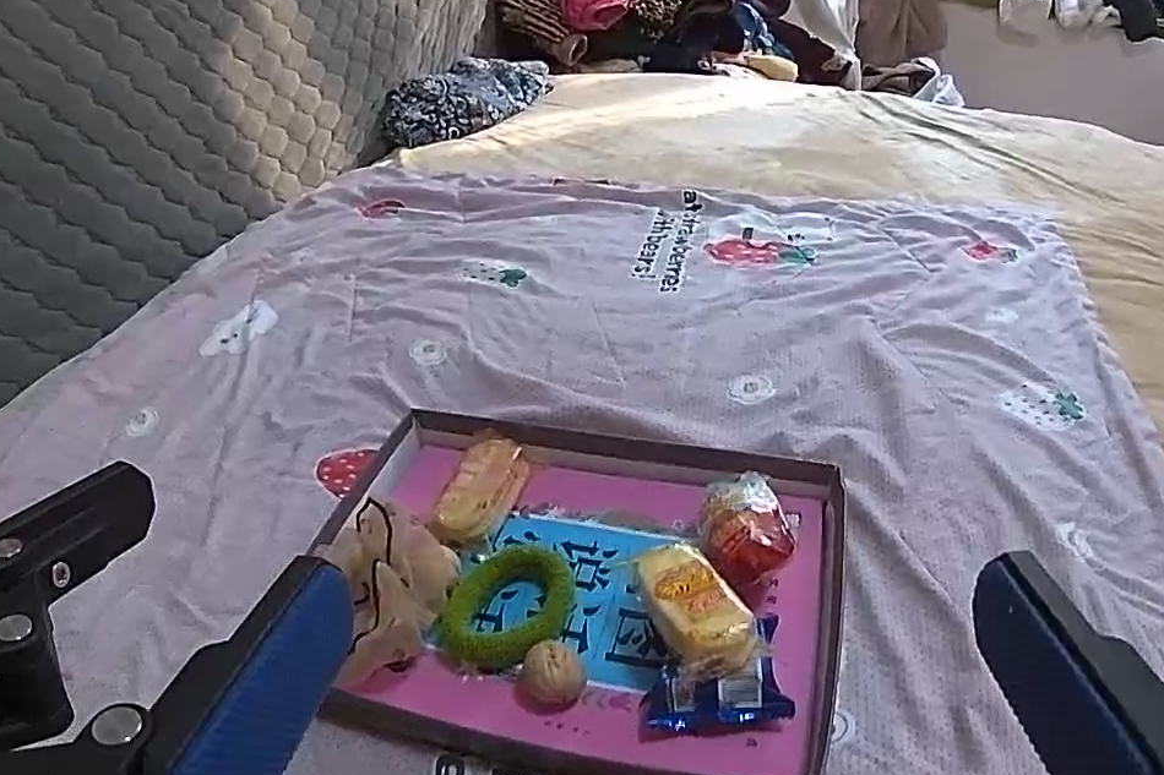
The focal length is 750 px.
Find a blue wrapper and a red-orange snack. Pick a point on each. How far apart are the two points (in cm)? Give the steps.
Blue wrapper: pixel (739, 699), depth ~ 33.9 cm
Red-orange snack: pixel (746, 534), depth ~ 40.3 cm
Gap in the image plane ~ 7.0 cm
Depth gap = 40.3 - 33.9 = 6.4 cm
Straight-line distance = sqrt(gap in the image plane**2 + depth gap**2) = sqrt(7.0**2 + 6.4**2) = 9.5 cm
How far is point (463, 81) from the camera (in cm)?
136.1
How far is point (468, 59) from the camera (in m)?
1.510
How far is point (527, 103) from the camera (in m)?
1.414
